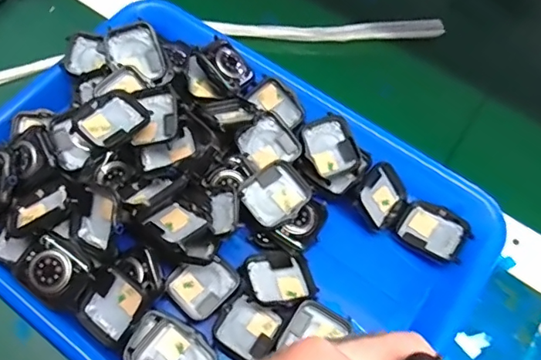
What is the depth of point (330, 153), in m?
0.348
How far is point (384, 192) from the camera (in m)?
0.342
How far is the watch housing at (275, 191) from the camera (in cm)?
33.5
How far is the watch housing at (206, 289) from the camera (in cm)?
32.4
